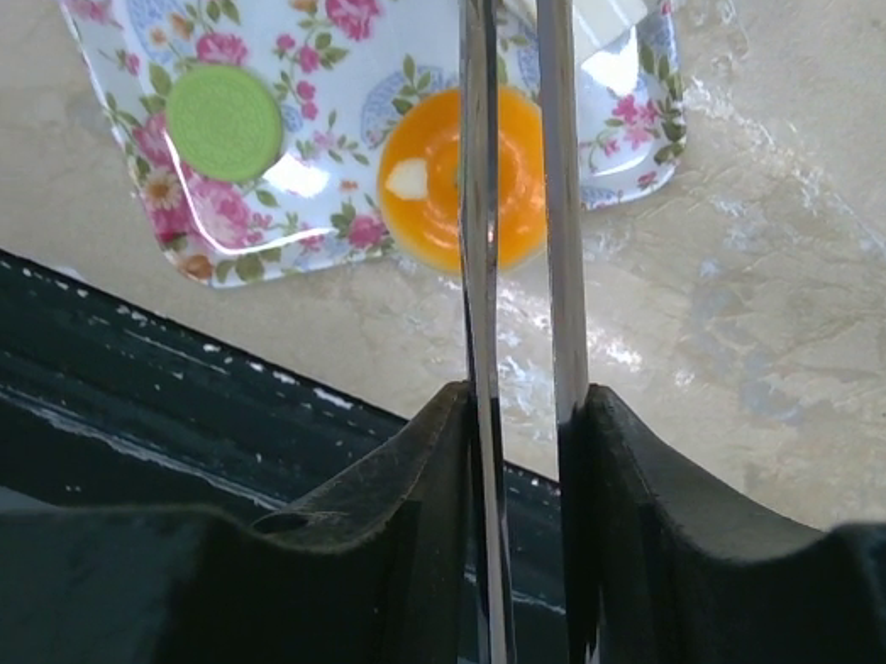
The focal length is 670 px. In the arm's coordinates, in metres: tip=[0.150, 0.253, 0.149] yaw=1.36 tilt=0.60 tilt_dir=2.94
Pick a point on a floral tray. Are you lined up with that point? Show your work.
Floral tray: pixel (334, 9)
Where the gripper would land if lowered vertically: (538, 271)
Offset right in the picture ≈ -0.075 m
Offset up in the picture ≈ 0.103 m
Picture right, in the arm's axes = (cos(yaw), sin(yaw)) = (cos(1.36), sin(1.36)) = (0.209, 0.978)
Picture up, in the arm's axes = (-sin(yaw), cos(yaw)) = (-0.978, 0.209)
Move = offset right × picture right + offset up × picture up = -0.075 × (0.209, 0.978) + 0.103 × (-0.978, 0.209) = (-0.116, -0.052) m
New position = tip + move = (0.150, 0.253) + (-0.116, -0.052) = (0.034, 0.201) m
Length of the move = √((-0.116)² + (-0.052)²) = 0.127 m
Lined up (within 0.02 m)? 0.127 ≥ 0.02, so no
